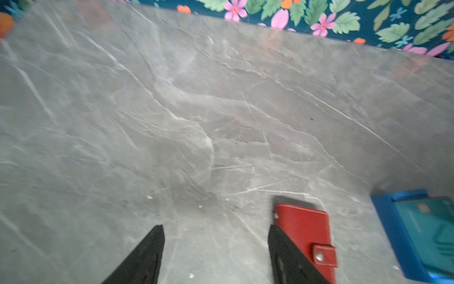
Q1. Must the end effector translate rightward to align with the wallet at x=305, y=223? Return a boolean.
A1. true

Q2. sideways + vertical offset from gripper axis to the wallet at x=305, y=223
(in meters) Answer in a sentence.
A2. The sideways and vertical offset from the gripper's axis to the wallet at x=305, y=223 is 0.118 m to the right and 0.098 m down.

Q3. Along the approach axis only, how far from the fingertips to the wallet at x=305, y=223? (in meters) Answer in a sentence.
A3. Moving straight along its axis, the tool tip reaches the level of the wallet at x=305, y=223 after 0.082 m.

